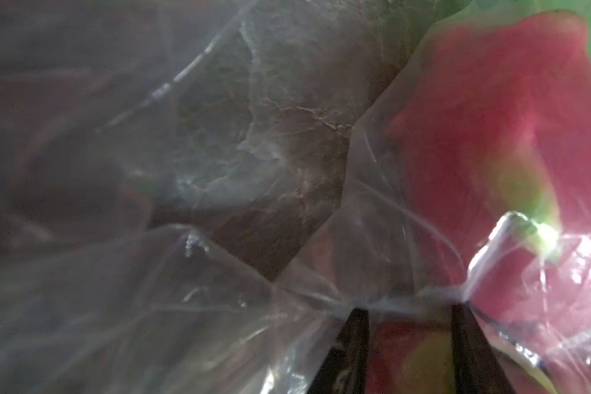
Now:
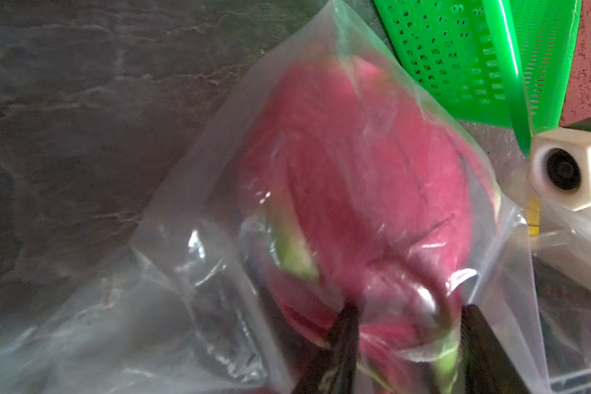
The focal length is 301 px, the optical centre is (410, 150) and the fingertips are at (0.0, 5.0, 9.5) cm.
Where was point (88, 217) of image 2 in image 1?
[294, 107]
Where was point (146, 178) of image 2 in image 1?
[335, 81]
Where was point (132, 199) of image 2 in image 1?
[324, 98]
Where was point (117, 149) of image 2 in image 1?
[318, 46]
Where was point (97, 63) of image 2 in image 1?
out of view
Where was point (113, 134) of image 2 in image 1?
[317, 31]
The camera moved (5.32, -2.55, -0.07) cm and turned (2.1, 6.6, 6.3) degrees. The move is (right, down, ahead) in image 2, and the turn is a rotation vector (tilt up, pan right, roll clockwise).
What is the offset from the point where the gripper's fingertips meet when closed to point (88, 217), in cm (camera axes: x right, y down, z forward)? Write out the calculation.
In image 1: (294, 107)
Lens distortion: small
Corrected for the turn = (294, 107) rotated by (-2.1, -6.6, -6.3) degrees = (249, 132)
Disparity in x = 249 - 88 = 161 px
Pixels from centre = 249 - 410 = -161 px
Depth = (focal length × move right - pixels from centre × move ahead) / disparity = (301 × 5.32 - (-161) × (-0.07)) / 161 = (1601.32 - 11.27) / 161 = 1590.05 / 161 = 9.9 cm
Right of the camera ≈ -10.7 cm
Down from the camera ≈ 2.1 cm
From the fingertips = (right, down, depth) - fingertips = (-10.7, 2.1, 9.9) - (0.0, 5.0, 9.5) = (-10.7, -2.9, 0.4) cm
Between the fingers? no
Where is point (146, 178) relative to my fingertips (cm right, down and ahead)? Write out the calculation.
In image 1: (335, 81)
Lens distortion: small
Corrected for the turn = (335, 81) rotated by (-2.1, -6.6, -6.3) degrees = (291, 101)
Disparity in x = 291 - 146 = 145 px
Pixels from centre = 291 - 410 = -119 px
Depth = (focal length × move right - pixels from centre × move ahead) / disparity = (301 × 5.32 - (-119) × (-0.07)) / 145 = (1601.32 - 8.33) / 145 = 1592.99 / 145 = 11.0 cm
Right of the camera = (x - centre x) × depth / focal length = (146 - 410) × 11.0 / 301 = -9.6 cm
Down from the camera = (y - centre y) × depth / focal length = (178 - 150) × 11.0 / 301 = 1.0 cm
From the fingertips = (right, down, depth) - fingertips = (-9.6, 1.0, 11.0) - (0.0, 5.0, 9.5) = (-9.6, -4.0, 1.5) cm
Between the fingers? no
